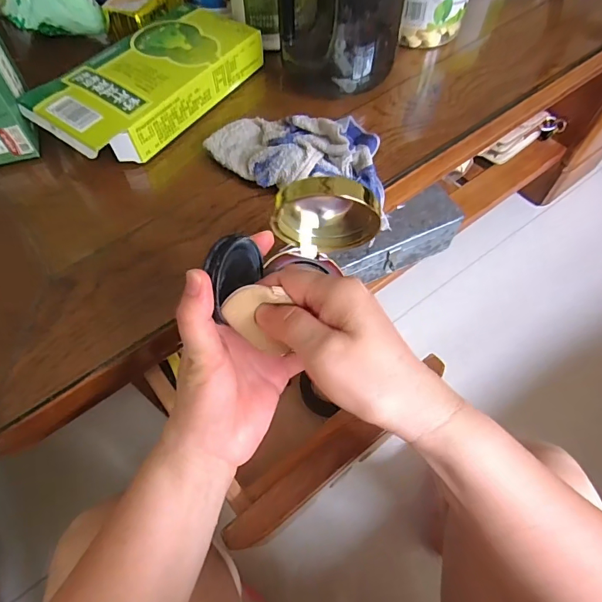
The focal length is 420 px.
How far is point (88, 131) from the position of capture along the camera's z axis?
1.266ft

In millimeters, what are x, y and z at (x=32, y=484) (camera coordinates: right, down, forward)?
(-470, 322, 724)

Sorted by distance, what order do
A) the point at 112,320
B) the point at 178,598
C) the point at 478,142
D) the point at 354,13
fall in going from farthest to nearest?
1. the point at 478,142
2. the point at 354,13
3. the point at 112,320
4. the point at 178,598

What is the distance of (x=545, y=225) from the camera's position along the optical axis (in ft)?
3.484

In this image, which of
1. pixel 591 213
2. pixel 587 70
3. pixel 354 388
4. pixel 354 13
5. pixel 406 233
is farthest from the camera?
pixel 591 213

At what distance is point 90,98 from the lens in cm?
40.3

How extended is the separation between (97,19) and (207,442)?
20.37 inches

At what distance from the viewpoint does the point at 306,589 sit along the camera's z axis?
682 millimetres

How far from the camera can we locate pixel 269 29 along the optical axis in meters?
0.492

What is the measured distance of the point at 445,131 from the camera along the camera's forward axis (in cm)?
45.0

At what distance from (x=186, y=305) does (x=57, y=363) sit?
0.159 metres

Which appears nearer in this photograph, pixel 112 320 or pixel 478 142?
pixel 112 320

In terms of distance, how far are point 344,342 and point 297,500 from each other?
0.181m

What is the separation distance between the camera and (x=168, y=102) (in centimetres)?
41.3

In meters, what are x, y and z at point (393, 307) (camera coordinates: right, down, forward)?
(0.204, 0.016, 0.938)

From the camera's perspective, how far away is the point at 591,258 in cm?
103.8

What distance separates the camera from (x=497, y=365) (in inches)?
37.14

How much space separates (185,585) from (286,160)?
1.078 ft

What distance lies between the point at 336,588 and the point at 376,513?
5.35 inches

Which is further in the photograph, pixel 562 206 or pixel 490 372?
pixel 562 206

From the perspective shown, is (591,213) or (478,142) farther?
(591,213)

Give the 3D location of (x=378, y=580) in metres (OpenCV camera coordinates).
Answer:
(0.124, 0.449, 0.672)

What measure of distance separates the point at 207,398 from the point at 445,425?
0.437 feet
